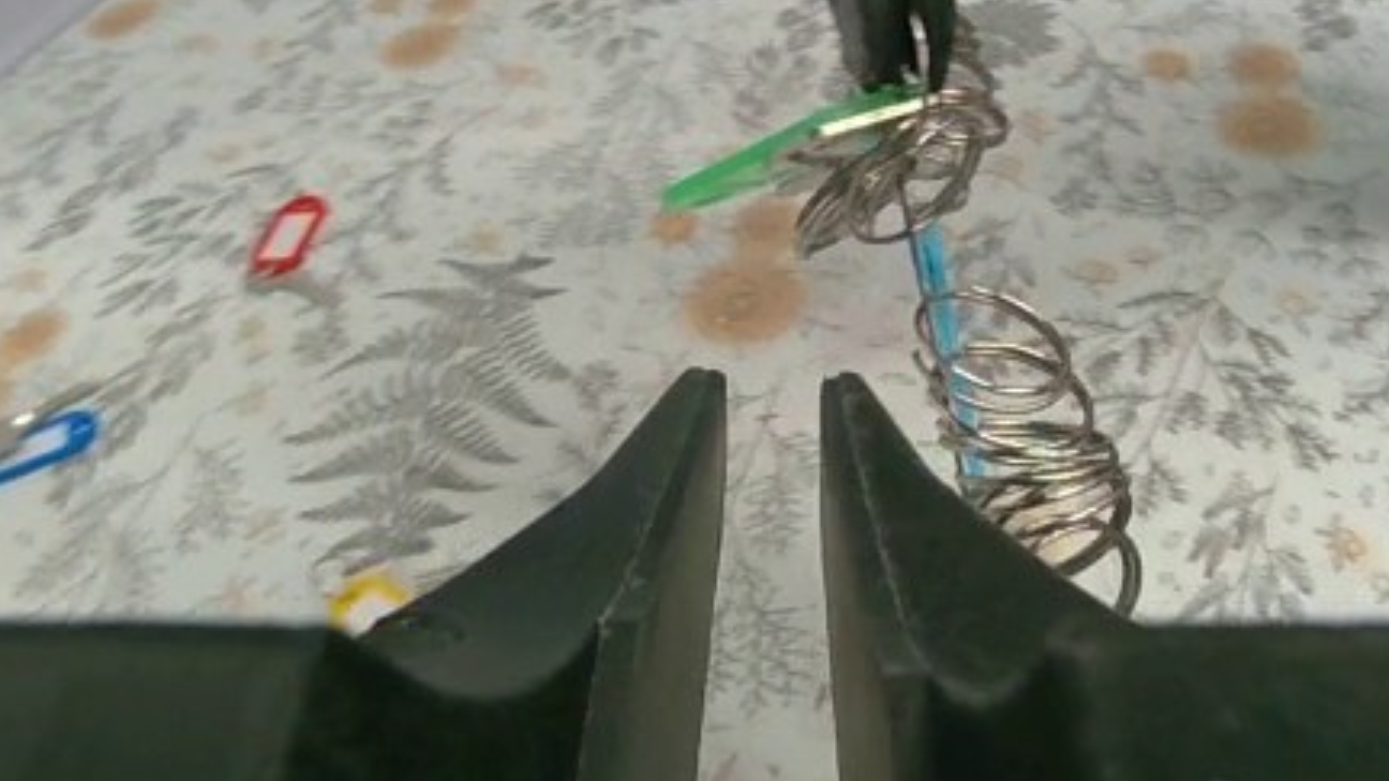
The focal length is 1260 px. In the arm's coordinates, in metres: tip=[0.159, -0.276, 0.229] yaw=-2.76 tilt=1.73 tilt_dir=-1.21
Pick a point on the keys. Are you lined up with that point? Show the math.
Keys: pixel (782, 152)
Spot straight below the gripper: below the picture
Gap right in the picture ~ 0.004 m
Gap up in the picture ~ 0.033 m
Picture right, in the arm's axes = (cos(yaw), sin(yaw)) = (cos(-2.76), sin(-2.76)) = (-0.928, -0.372)
Picture up, in the arm's axes = (-sin(yaw), cos(yaw)) = (0.372, -0.928)
Move = gap right * picture right + gap up * picture up = 0.004 * (-0.928, -0.372) + 0.033 * (0.372, -0.928) = (0.009, -0.032) m
Target = tip + move = (0.159, -0.276) + (0.009, -0.032) = (0.168, -0.308) m
Length of the move = sqrt(0.009**2 + (-0.032)**2) = 0.033 m
Lined up (within 0.02 m)? 0.033 >= 0.02, so no
